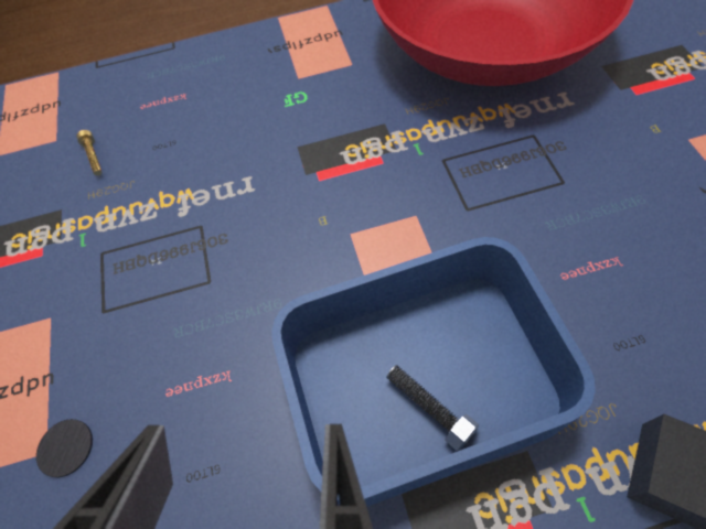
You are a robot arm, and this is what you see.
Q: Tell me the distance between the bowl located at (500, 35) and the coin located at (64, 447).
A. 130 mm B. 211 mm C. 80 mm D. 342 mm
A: D. 342 mm
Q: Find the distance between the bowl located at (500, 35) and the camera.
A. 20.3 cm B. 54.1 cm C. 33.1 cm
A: C. 33.1 cm
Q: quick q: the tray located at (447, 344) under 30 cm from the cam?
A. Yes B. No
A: A. Yes
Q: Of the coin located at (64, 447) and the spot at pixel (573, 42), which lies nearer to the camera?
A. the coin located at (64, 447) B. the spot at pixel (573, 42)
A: A. the coin located at (64, 447)
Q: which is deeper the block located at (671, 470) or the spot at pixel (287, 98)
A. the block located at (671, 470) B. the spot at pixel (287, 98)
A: B. the spot at pixel (287, 98)
